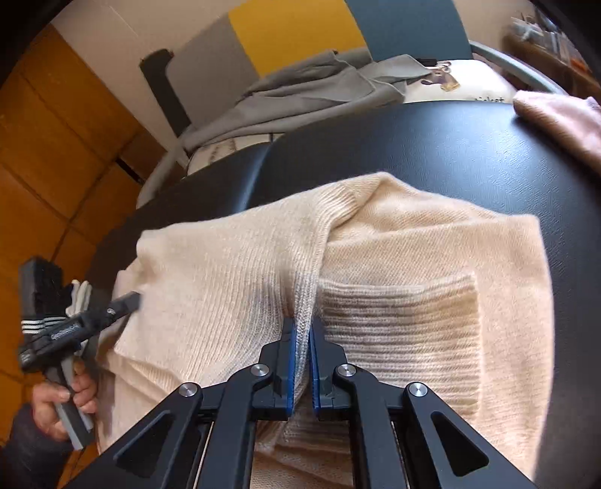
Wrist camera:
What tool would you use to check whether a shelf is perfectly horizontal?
A spirit level

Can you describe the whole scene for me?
A cream knit garment lies partly folded on a black padded surface, with black gripper jaws reaching in from the bottom and a hand holding another gripper at the left. Behind it is a chair with a multicoloured back and a grey cloth draped over it. A pink folded fabric sits at the right edge, and there are brown wooden panels on the left.

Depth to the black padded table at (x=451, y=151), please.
The black padded table at (x=451, y=151) sits 0.163 m from the camera.

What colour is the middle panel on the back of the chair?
Yellow

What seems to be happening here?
Someone appears to be folding a knit garment using hand-held grippers.

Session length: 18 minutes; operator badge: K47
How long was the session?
18 minutes

